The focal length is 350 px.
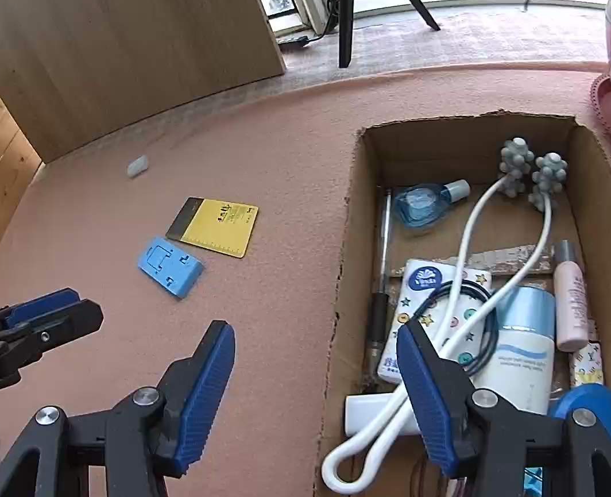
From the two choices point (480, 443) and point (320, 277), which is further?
point (320, 277)

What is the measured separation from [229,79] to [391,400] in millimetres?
427

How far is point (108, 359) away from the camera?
0.928ft

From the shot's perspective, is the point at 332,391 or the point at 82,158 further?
the point at 82,158

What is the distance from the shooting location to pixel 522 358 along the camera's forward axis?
0.152 m

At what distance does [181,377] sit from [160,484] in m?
0.033

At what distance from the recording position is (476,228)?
8.92 inches

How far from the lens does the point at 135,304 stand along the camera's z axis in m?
0.303

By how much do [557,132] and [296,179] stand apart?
0.219 m

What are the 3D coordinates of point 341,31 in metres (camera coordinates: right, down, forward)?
(0.041, -0.249, 0.352)

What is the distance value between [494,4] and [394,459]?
570mm

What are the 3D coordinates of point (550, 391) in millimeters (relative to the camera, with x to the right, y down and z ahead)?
(143, 85, 159)

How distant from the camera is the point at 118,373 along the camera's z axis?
27.2 cm

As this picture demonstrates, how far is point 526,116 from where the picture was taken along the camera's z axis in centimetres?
18.8

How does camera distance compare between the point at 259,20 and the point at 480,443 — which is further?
the point at 259,20

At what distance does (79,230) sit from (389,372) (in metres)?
0.417

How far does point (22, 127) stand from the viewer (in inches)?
19.87

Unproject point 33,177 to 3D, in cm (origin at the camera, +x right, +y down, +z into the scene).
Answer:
(-57.8, -14.5, 57.7)

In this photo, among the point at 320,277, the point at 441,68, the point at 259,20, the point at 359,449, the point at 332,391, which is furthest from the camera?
the point at 259,20

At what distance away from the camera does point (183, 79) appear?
1.408 ft

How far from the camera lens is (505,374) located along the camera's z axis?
0.500ft

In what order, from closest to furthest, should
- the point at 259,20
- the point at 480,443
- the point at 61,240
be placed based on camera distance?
the point at 480,443
the point at 259,20
the point at 61,240

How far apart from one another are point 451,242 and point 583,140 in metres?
0.121
